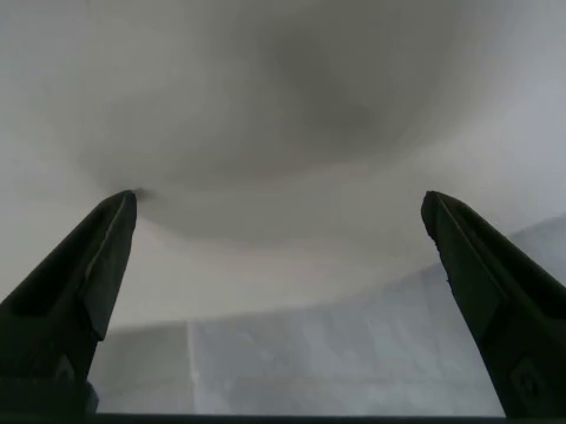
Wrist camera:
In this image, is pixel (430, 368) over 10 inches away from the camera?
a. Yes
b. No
a
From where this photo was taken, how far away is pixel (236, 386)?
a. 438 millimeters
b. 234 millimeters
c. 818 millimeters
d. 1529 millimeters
c
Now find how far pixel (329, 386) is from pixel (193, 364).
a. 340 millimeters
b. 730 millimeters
a
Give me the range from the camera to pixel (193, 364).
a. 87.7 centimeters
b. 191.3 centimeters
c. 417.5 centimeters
a
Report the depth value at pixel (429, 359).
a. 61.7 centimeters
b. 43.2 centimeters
a
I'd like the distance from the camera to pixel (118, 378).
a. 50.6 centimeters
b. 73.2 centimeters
b
